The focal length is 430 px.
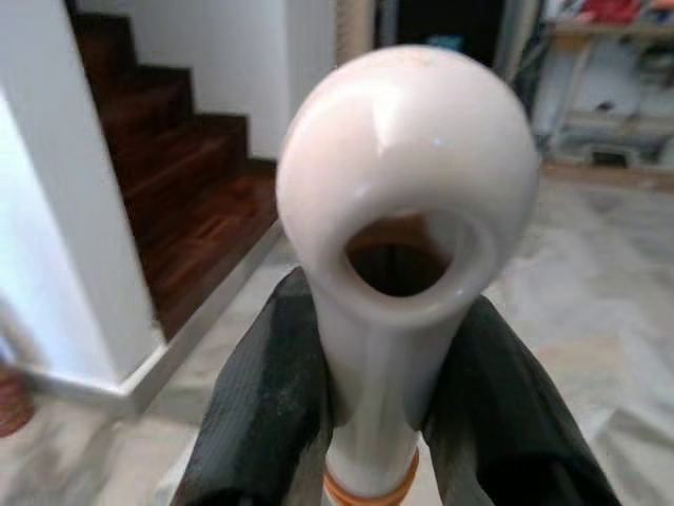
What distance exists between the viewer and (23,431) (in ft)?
3.047

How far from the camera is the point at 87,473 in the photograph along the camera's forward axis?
2.797ft

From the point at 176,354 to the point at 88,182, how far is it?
1.554 ft

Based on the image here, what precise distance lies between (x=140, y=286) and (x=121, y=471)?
372 mm

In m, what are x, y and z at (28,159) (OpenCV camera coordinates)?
(-0.501, -0.146, 0.692)

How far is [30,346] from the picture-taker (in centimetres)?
93.3

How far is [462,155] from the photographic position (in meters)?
0.065

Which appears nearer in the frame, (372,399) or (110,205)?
(372,399)

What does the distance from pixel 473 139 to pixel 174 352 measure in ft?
3.629

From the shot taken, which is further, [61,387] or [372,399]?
[61,387]

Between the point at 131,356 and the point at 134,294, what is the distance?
13.6cm

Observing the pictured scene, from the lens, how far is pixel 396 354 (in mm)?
61

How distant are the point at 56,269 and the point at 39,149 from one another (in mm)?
225

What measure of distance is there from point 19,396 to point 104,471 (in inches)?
10.25

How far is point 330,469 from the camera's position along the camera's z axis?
9.1 centimetres

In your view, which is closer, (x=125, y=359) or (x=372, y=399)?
(x=372, y=399)

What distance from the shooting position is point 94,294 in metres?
0.821

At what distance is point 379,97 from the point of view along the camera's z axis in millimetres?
66

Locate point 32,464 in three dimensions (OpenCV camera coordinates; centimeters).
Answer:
(-62.2, 43.3, 87.0)

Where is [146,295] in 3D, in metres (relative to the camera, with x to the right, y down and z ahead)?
(-0.425, 0.100, 0.945)

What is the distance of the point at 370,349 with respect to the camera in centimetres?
6.1
